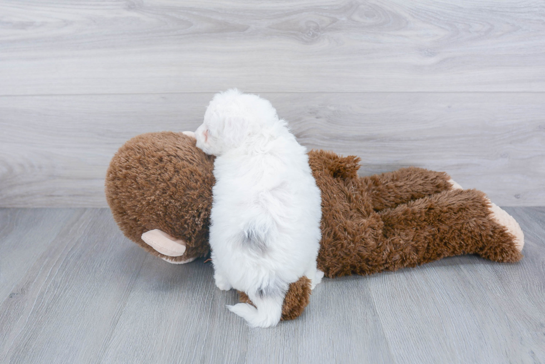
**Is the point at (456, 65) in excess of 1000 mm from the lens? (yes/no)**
No

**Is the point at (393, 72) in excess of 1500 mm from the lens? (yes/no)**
No

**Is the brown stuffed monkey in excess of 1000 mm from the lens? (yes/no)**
No

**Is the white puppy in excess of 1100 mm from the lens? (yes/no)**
No

